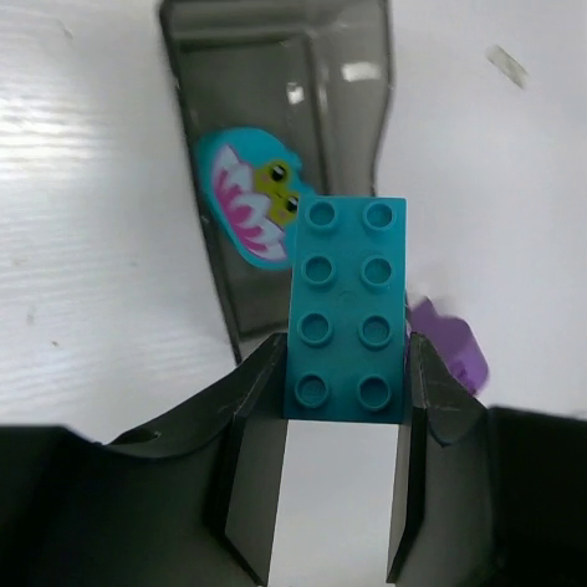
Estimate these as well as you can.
Measure longest side of the long cyan lego.
a. 61 mm
b. 118 mm

a

For my lab report, what is the width of the long cyan lego?
a. 58 mm
b. 31 mm

b

closer one? the smoky dark grey container / the long cyan lego
a. the long cyan lego
b. the smoky dark grey container

a

